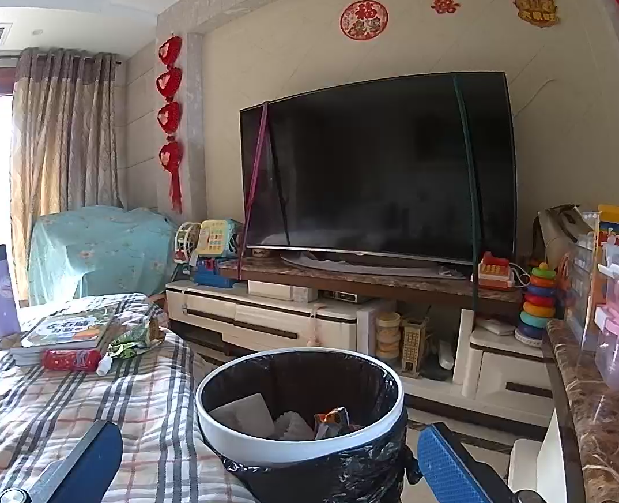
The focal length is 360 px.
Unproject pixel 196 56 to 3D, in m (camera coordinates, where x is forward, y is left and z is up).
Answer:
(2.044, 0.693, 1.350)

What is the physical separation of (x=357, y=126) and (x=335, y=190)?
0.920 ft

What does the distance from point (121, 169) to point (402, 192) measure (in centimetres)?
239.3

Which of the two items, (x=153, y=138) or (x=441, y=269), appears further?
(x=153, y=138)

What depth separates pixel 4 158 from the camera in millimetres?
1828

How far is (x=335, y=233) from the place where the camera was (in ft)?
4.845

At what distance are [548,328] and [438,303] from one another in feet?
1.457

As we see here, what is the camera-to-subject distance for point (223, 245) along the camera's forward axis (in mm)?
1766

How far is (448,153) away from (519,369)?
73.6 centimetres

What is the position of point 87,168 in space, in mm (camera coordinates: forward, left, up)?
(2362, 1702, 744)

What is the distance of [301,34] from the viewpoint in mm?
1666

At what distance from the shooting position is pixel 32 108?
6.188 feet

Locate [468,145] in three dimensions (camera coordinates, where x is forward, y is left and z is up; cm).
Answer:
(108.2, -53.8, 37.5)

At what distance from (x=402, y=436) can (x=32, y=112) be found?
2.914 meters

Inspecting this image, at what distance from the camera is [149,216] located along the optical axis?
6.958ft

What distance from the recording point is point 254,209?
5.533 feet

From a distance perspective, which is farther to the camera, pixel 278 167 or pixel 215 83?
pixel 215 83

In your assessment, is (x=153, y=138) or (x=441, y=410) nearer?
(x=441, y=410)

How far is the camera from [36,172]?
77.74 inches

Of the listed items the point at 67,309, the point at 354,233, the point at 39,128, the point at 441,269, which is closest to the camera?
the point at 67,309

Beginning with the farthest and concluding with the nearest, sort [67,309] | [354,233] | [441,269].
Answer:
1. [354,233]
2. [441,269]
3. [67,309]

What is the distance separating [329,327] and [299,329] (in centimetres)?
13.6

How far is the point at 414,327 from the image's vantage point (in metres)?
1.182
